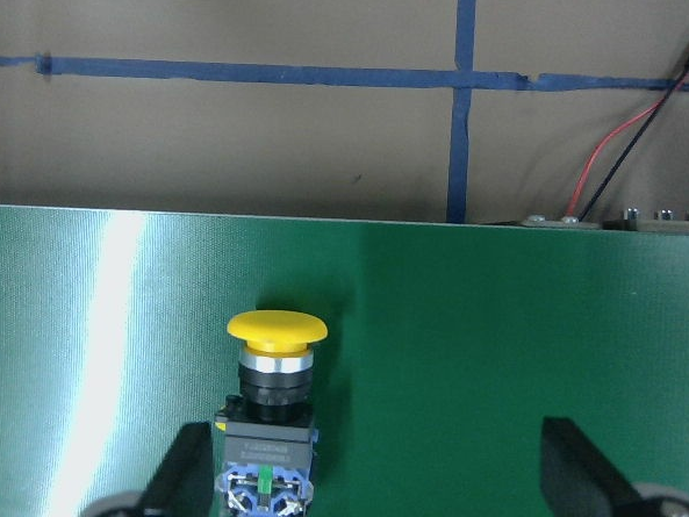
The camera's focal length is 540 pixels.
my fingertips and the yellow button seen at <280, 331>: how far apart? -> roughly 6.1 centimetres
